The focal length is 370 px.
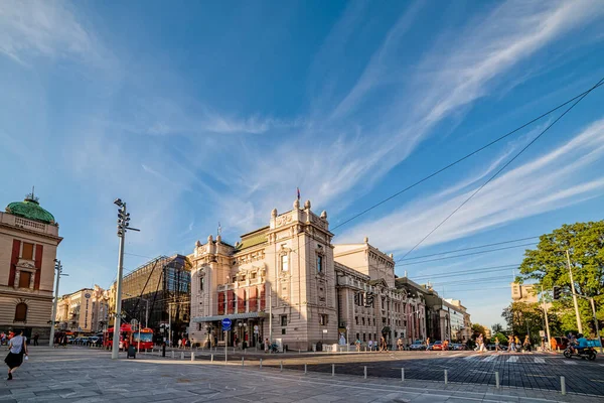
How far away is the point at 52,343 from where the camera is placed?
50.9 m

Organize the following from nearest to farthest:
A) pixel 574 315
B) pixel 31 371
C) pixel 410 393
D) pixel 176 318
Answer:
pixel 410 393, pixel 31 371, pixel 574 315, pixel 176 318

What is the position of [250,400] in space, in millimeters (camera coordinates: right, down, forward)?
(-1532, 5875, 10789)

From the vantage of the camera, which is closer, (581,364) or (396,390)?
(396,390)

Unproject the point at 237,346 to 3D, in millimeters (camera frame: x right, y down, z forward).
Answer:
(-10092, 22453, 56750)

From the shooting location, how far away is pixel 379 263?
7981 centimetres

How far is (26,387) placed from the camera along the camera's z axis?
12.3m

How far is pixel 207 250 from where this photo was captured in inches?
2537

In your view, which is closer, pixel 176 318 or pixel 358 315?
pixel 358 315

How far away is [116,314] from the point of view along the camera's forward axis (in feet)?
89.2

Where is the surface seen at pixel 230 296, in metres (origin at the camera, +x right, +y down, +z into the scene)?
(-12.11, 16.01, 61.44)

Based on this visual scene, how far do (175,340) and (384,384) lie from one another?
238 ft

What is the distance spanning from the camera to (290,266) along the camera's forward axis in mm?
52344

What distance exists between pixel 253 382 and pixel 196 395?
399 cm

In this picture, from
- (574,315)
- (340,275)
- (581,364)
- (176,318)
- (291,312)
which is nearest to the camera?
(581,364)

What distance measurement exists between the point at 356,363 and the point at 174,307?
6385cm

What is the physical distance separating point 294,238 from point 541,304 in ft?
110

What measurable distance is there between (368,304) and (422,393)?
991 inches

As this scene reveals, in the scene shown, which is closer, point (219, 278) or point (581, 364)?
point (581, 364)

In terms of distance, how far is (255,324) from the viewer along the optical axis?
55.3 meters

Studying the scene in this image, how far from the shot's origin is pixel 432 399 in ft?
36.4

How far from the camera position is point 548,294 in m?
41.7

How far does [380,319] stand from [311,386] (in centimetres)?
5809
